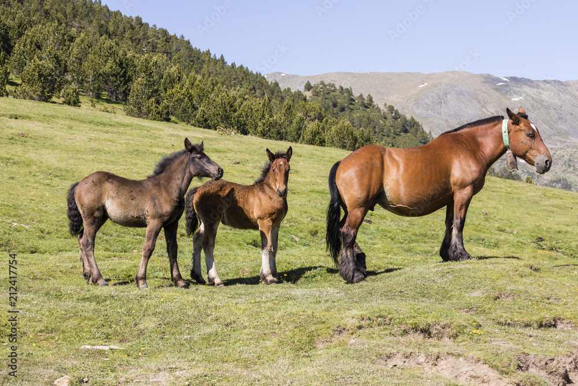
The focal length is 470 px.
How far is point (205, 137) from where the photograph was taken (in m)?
52.3

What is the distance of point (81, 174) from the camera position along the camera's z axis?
101 ft

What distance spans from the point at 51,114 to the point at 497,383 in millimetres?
50170

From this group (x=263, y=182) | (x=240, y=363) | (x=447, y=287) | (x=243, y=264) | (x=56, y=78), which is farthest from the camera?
(x=56, y=78)

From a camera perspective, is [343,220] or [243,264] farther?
[243,264]

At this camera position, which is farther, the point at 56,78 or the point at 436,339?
the point at 56,78

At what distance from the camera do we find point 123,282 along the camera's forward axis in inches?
533

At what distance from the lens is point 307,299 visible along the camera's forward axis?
1071cm

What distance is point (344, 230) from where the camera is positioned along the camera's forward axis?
486 inches

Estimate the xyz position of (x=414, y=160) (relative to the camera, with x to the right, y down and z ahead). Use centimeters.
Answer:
(336, -89, 1255)

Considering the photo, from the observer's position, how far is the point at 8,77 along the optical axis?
79938mm

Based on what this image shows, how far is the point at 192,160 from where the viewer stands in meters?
12.5

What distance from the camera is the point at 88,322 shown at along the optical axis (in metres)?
9.18

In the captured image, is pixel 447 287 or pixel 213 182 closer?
pixel 447 287

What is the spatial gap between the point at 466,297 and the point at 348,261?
3077 millimetres

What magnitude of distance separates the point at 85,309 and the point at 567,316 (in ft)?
32.5

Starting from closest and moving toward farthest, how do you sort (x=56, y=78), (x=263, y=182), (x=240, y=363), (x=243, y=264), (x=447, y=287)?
(x=240, y=363)
(x=447, y=287)
(x=263, y=182)
(x=243, y=264)
(x=56, y=78)

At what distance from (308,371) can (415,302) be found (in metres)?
4.08

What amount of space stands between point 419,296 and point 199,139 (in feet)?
132

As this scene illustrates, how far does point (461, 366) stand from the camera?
7242mm

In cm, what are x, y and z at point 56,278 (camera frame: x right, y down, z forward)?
(-678, 248, 1364)

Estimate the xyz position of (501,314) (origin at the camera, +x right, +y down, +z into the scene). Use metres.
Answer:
(4.36, 2.49, 9.56)

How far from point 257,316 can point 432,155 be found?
6605 millimetres
